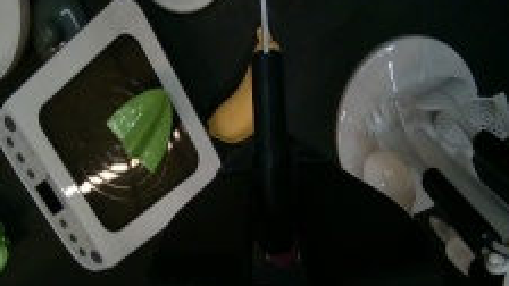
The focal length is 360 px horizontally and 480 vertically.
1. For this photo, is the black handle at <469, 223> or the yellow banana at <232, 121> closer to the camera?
black handle
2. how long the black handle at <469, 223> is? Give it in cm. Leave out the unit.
5.5
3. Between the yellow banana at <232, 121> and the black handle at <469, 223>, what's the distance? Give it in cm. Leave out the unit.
19.5
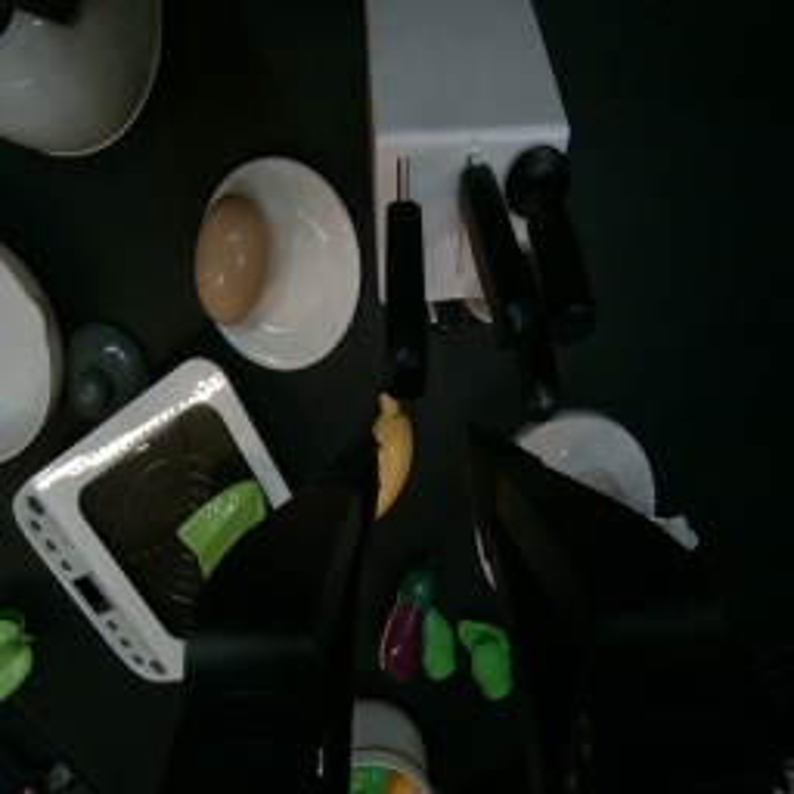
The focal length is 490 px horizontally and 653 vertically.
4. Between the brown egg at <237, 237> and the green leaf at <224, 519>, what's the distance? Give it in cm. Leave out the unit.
12.7
